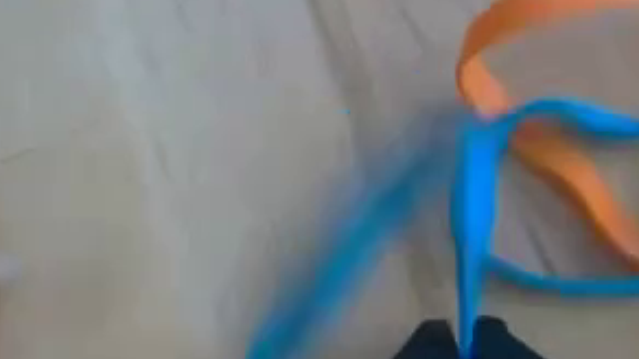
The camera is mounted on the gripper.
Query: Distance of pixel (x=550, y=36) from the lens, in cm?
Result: 12.0 cm
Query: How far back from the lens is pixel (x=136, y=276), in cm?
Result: 12.5 cm
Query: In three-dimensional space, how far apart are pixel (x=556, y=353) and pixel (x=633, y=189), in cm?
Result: 2.9 cm
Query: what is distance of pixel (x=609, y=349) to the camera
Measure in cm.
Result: 10.8 cm
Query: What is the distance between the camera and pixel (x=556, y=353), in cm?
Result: 10.9 cm
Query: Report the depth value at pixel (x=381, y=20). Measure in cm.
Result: 12.6 cm
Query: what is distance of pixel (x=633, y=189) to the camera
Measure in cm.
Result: 11.0 cm
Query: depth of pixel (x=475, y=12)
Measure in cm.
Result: 12.3 cm
